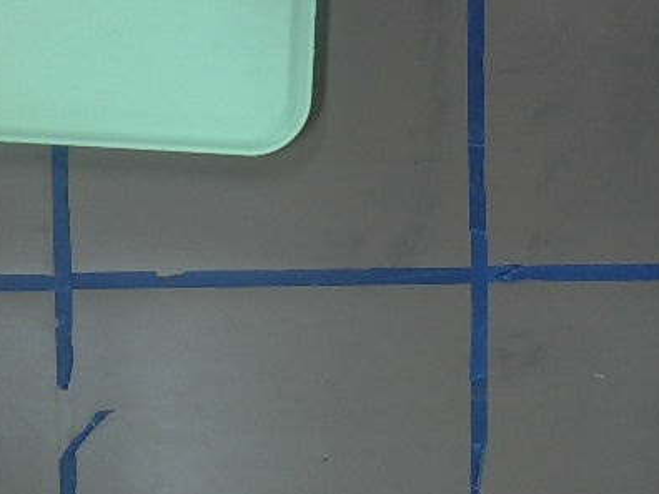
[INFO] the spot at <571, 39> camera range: 46 cm.
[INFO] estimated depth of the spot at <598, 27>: 46 cm.
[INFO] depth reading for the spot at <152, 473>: 46 cm.
